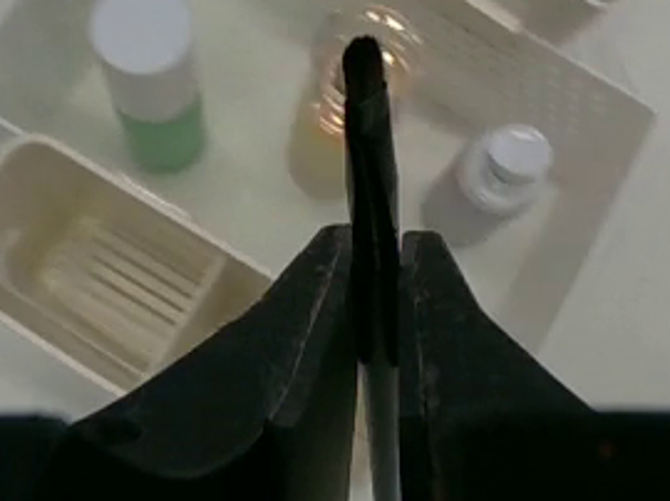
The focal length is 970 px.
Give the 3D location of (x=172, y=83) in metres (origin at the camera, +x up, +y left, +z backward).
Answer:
(0.053, 0.050, -0.304)

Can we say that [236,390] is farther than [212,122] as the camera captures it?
No

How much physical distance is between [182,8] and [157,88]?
0.090 ft

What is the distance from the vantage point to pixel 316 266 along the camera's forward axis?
0.417 feet

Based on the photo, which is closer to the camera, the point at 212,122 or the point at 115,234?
the point at 115,234

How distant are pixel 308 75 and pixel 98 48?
131 millimetres

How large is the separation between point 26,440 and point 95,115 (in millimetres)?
368

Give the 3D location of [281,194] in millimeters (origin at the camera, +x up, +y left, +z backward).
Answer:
(23, 21, -397)

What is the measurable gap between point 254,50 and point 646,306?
0.198 metres

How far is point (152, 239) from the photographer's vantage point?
34.1cm

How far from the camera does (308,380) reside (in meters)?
0.096

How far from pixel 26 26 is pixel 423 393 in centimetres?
28.9

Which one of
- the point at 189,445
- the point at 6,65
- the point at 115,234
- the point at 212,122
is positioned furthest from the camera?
the point at 212,122

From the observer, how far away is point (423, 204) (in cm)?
39.5

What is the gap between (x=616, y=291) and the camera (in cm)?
40.8

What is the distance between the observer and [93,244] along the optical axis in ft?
1.228

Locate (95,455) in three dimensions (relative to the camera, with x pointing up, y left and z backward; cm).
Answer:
(-0.8, 1.0, -4.3)

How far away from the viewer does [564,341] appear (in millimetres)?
402

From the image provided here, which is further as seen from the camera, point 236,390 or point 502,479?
point 236,390

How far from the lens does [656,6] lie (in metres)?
0.435

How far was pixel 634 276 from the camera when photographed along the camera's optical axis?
410 millimetres

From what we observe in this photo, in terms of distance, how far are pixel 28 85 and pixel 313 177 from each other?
113 millimetres

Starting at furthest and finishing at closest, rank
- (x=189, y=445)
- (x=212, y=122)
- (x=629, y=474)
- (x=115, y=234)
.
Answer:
(x=212, y=122) > (x=115, y=234) > (x=189, y=445) > (x=629, y=474)
